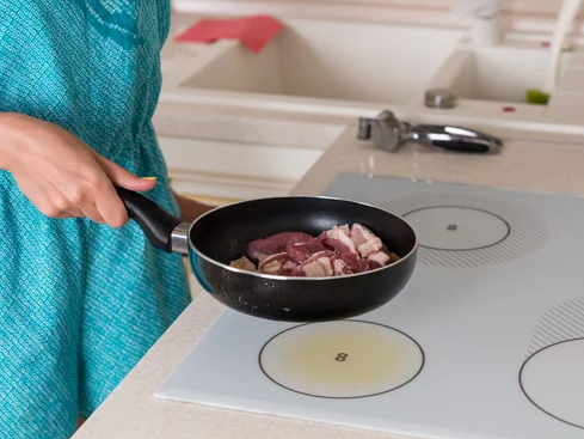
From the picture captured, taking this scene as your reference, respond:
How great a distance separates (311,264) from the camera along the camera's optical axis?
763 millimetres

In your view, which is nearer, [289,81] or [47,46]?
[47,46]

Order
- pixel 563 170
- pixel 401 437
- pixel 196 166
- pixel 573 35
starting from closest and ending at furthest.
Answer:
pixel 401 437
pixel 563 170
pixel 196 166
pixel 573 35

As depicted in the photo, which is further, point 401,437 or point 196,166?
point 196,166

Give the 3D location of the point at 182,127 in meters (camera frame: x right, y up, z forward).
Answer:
(-0.16, 0.14, 1.44)

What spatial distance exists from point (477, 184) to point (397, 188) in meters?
0.10

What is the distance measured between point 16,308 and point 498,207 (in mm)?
526

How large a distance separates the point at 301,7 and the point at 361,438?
53.1 inches

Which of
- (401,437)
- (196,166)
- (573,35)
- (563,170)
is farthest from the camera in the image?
(573,35)

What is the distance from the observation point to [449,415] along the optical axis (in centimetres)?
69

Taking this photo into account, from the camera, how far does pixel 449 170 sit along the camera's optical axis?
3.90 ft

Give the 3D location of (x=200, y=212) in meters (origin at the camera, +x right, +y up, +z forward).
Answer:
(-0.12, 0.01, 1.22)

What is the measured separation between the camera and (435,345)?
788 millimetres

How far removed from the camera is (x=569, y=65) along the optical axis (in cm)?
162

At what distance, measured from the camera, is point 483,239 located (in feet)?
3.26

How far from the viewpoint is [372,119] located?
4.09ft

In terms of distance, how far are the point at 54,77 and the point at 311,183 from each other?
0.36 m

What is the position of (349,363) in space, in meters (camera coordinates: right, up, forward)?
(0.05, -0.11, 0.77)

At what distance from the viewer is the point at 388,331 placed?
81 cm

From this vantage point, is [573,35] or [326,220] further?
[573,35]

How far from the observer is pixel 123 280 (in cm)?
101

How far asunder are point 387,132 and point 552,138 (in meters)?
0.24
